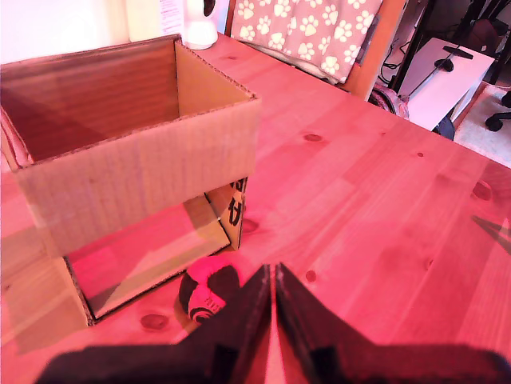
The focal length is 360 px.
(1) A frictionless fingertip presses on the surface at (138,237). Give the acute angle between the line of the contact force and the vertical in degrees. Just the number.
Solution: 23
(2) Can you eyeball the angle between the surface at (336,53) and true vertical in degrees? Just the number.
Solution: 20
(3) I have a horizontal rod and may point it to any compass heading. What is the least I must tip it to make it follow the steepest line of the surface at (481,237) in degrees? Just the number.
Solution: 0
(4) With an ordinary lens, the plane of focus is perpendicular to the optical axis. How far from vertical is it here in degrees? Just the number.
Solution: 45
